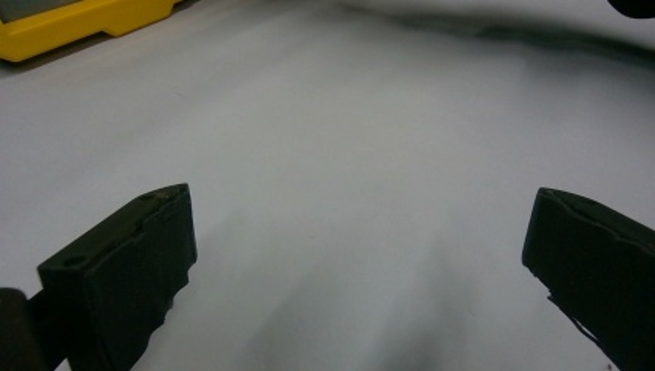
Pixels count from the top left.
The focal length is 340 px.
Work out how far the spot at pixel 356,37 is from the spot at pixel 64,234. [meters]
0.235 m
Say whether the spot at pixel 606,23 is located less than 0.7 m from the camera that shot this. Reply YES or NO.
YES
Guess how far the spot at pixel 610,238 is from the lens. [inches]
Roughly 2.6 in.
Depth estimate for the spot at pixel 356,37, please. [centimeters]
27.1 cm, roughly.
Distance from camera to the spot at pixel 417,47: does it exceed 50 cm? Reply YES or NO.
NO
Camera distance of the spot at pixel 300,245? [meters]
It's about 0.140 m away.
